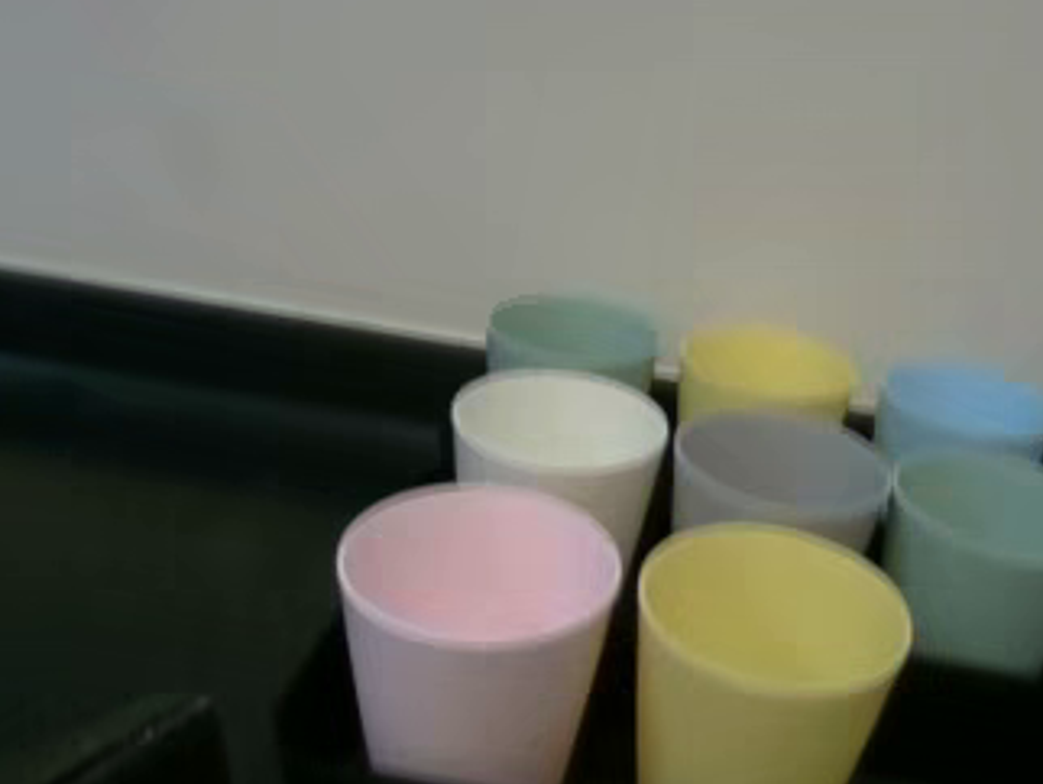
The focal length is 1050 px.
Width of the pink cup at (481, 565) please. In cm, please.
6.5 cm.

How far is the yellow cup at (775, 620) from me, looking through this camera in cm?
32.7 cm.

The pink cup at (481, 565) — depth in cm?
32.6 cm.

